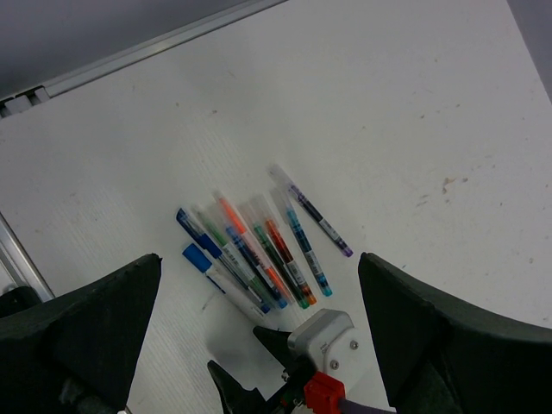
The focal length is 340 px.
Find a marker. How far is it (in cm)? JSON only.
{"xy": [277, 172], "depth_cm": 39.1}
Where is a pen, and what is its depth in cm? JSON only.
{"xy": [260, 202], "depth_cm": 38.4}
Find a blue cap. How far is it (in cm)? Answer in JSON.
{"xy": [192, 254], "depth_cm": 35.4}
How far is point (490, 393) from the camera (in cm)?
6.3
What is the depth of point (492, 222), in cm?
47.4
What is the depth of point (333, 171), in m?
0.41
